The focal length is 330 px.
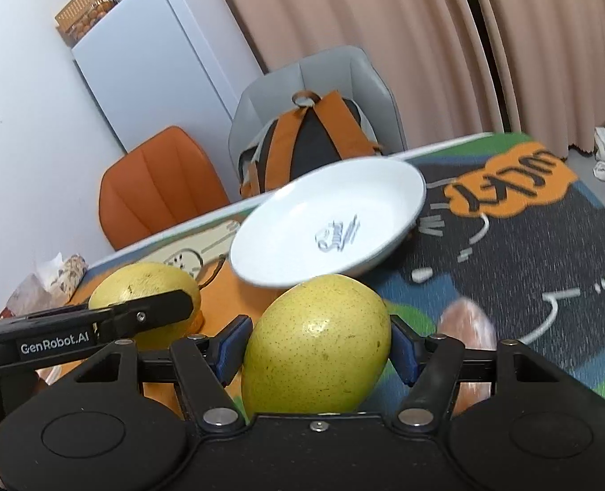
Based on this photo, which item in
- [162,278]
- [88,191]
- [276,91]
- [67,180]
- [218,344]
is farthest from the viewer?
[88,191]

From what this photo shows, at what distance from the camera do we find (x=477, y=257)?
0.239m

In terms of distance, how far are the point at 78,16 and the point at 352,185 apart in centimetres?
132.3

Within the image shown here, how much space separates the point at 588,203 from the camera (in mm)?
214

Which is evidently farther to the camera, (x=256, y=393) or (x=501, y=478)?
(x=256, y=393)

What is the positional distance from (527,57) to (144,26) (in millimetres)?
1547

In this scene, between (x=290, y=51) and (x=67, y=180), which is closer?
(x=67, y=180)

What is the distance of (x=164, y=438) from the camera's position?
4.8 centimetres

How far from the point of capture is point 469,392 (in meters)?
0.140

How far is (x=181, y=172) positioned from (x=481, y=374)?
113.4 centimetres

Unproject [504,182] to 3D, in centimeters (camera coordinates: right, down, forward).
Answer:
(20.7, -6.5, 29.3)

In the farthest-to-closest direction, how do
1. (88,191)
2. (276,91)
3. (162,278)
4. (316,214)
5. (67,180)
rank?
1. (88,191)
2. (67,180)
3. (276,91)
4. (316,214)
5. (162,278)

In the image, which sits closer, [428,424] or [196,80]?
[428,424]

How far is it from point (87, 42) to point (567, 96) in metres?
2.122

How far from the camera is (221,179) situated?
116.5cm

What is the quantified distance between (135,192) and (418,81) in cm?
124.0

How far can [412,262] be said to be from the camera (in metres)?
0.271

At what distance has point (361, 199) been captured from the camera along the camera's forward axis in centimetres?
36.4

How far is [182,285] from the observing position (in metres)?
0.206

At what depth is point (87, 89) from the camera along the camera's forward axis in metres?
1.043

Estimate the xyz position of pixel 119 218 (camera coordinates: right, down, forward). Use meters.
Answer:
(-0.657, -0.095, 1.064)

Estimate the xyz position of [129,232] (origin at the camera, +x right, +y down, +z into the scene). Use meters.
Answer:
(-0.622, -0.046, 1.080)

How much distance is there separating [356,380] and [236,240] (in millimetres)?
269
